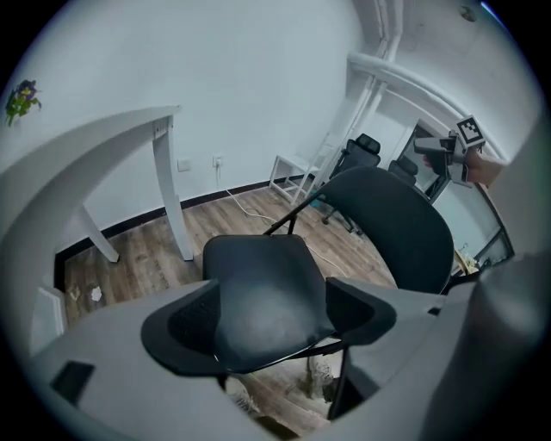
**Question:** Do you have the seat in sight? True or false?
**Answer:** true

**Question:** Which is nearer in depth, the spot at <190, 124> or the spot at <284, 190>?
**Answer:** the spot at <190, 124>

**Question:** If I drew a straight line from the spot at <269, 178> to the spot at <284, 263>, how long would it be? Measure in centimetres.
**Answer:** 131.2 centimetres

